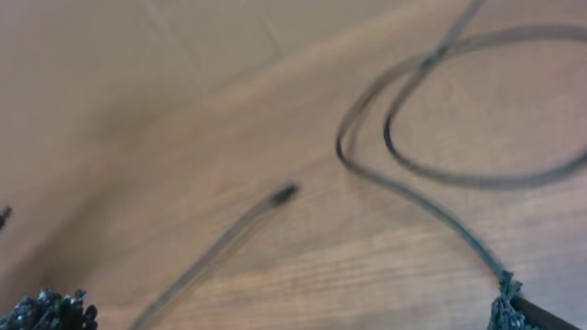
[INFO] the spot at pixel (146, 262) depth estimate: 40.8 centimeters
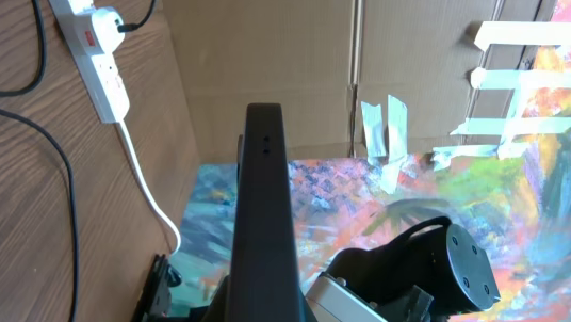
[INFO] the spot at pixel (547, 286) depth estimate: 135.4 centimeters
